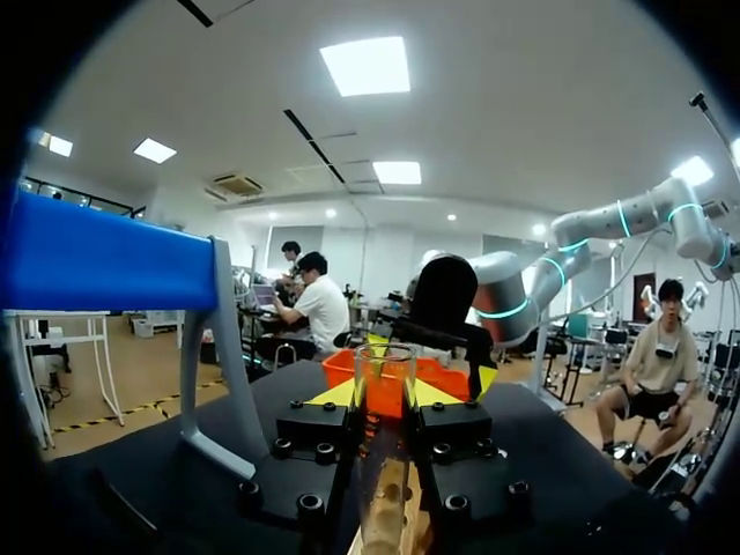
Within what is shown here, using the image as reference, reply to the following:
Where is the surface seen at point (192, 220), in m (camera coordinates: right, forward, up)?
(-3.749, 3.644, 1.373)

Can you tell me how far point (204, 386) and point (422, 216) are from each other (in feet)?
14.36

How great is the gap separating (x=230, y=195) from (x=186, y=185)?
96.1 centimetres

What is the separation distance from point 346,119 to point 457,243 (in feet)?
12.56

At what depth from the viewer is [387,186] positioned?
356.8 centimetres

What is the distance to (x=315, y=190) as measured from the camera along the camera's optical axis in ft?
12.55

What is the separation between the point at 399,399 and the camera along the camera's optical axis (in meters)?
0.10

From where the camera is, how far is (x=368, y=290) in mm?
5371

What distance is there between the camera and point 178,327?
7.851ft

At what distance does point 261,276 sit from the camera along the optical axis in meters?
3.14

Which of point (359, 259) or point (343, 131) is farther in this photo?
point (359, 259)

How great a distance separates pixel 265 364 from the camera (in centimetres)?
119.9

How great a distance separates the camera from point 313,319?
6.164 ft

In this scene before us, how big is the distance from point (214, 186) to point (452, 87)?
396.2 cm

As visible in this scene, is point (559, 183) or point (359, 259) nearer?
point (559, 183)

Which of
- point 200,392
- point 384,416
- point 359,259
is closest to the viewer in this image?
point 384,416

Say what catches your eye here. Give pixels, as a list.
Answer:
- glass test tube [385, 374]

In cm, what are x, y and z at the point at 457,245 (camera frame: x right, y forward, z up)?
(164.3, 515.8, 96.2)
